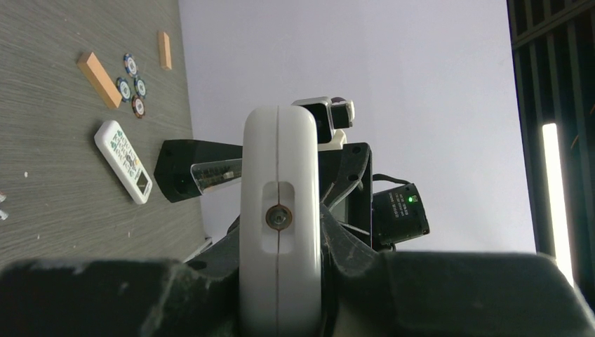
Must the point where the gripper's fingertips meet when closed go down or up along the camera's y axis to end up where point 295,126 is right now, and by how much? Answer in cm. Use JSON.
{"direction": "up", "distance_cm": 2.9}

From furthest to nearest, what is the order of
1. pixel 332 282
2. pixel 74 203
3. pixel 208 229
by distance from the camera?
pixel 208 229, pixel 74 203, pixel 332 282

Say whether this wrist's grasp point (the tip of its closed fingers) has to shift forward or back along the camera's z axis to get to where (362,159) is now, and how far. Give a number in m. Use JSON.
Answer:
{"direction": "forward", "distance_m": 0.099}

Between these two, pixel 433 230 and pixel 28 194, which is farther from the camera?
pixel 433 230

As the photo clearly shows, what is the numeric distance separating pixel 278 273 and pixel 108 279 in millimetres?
39

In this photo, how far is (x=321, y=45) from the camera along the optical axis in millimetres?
849

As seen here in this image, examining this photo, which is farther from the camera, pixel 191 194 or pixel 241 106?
pixel 241 106

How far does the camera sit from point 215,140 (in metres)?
0.843

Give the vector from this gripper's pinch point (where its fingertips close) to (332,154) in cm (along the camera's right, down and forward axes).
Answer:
(3.5, -3.2, 12.0)

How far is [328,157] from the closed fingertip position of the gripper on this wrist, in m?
0.128

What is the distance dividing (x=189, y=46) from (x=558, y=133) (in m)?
2.440

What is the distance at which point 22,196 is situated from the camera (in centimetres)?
28.2

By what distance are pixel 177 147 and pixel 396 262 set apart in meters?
0.623

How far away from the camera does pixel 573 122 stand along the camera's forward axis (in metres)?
2.012

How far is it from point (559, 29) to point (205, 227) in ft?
8.394

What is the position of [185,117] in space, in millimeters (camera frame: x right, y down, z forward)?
(-283, -130, 765)

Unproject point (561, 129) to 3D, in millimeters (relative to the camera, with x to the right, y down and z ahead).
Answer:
(1801, -270, 2044)

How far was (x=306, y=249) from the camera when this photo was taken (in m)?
0.069

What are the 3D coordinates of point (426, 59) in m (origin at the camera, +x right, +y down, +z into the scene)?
(0.366, -0.311, 0.853)

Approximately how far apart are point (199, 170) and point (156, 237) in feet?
0.467

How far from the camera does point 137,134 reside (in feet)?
1.684

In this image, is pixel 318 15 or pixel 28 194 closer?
pixel 28 194

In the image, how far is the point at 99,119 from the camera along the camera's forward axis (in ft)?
1.356

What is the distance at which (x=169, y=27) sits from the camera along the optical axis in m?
0.714

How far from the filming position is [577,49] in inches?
75.23

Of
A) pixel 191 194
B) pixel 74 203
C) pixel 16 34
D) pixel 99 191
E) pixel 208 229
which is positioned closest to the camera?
pixel 16 34

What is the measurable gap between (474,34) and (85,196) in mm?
997
